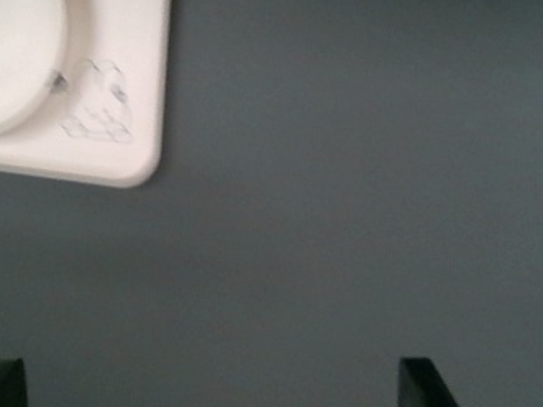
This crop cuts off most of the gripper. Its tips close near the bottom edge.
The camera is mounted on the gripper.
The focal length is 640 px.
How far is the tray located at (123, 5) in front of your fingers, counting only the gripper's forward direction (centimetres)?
37.9

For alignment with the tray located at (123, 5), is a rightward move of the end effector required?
Nope.

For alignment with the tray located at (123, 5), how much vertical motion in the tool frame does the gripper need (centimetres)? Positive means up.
+14.1

